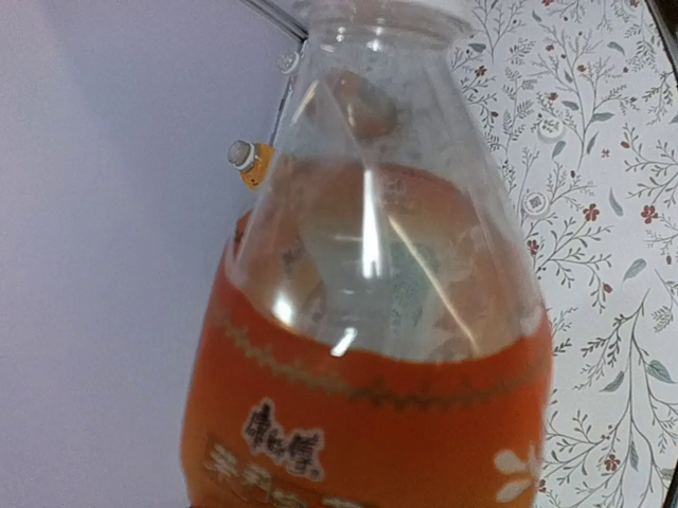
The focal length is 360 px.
Q: Which has the larger distance to the camera, pixel [650, 290] or pixel [66, 16]?
(a) pixel [650, 290]
(b) pixel [66, 16]
A: b
Q: Which has the larger distance to the camera, pixel [103, 352] or pixel [471, 76]?
(a) pixel [103, 352]
(b) pixel [471, 76]
A: a
Q: Which has the larger distance to the camera, pixel [616, 199] or pixel [74, 78]?
(a) pixel [74, 78]
(b) pixel [616, 199]
A: a
Q: Estimate the distance from the camera to pixel [492, 29].
(a) 16.9 in
(b) 9.6 in
(c) 29.5 in
(d) 5.5 in
A: a
Q: Compute the norm of the vector from pixel [616, 199] to pixel [66, 16].
(a) 33.3 in
(b) 18.1 in
(c) 9.9 in
(d) 61.3 in
A: a
